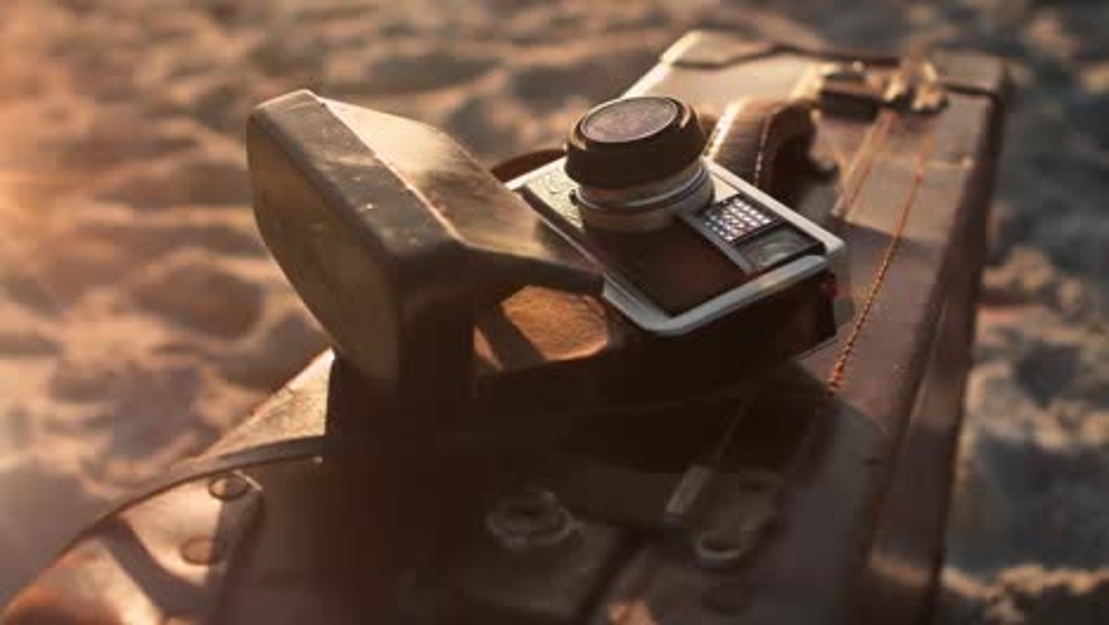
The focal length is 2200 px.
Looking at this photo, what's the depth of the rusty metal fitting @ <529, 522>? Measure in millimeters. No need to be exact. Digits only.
678
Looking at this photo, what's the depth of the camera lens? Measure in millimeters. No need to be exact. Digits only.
718
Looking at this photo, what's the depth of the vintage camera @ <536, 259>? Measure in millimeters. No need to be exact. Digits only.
659
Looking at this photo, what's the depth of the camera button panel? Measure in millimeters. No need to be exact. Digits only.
734
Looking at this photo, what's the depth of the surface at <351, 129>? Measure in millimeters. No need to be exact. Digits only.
707
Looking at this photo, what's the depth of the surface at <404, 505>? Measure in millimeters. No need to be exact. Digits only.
695
